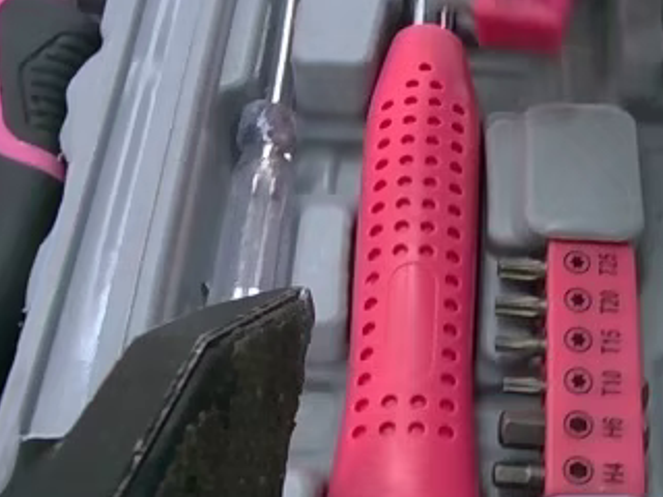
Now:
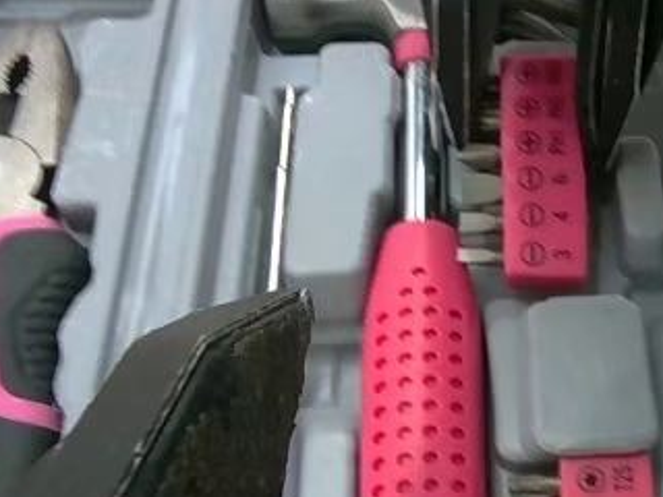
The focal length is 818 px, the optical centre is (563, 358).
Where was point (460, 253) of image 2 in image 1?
[465, 58]
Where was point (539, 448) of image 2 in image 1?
[530, 230]
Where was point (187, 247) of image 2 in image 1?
[199, 23]
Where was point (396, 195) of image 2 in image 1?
[406, 2]
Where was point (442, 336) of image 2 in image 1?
[444, 125]
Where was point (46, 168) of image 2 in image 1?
out of view
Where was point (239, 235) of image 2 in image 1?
[250, 22]
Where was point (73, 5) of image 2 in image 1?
out of view
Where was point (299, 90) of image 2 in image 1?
out of view
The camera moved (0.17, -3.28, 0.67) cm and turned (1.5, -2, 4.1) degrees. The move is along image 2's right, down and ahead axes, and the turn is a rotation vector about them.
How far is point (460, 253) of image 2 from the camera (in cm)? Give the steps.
In image 1: (465, 58)
Lens distortion: small
Without the rotation = (465, 58) rotated by (-1.5, 2, -4.1) degrees = (474, 90)
Shift in y = 90 - 253 = -163 px
Pixels from centre = 90 - 358 = -268 px
Depth = (focal length × move down - pixels from centre × move ahead) / shift = (818 × (-3.28) - (-268) × 0.67) / (-163) = (-2683.04 - (-179.56)) / (-163) = -2503.48 / (-163) = 15.4 cm
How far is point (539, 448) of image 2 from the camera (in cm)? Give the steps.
In image 1: (530, 230)
Lens distortion: small
Without the rotation = (530, 230) rotated by (-1.5, 2, -4.1) degrees = (550, 254)
Shift in y = 254 - 448 = -194 px
Pixels from centre = 254 - 358 = -104 px
Depth = (focal length × move down - pixels from centre × move ahead) / shift = (818 × (-3.28) - (-104) × 0.67) / (-194) = (-2683.04 - (-69.68)) / (-194) = -2613.36 / (-194) = 13.5 cm
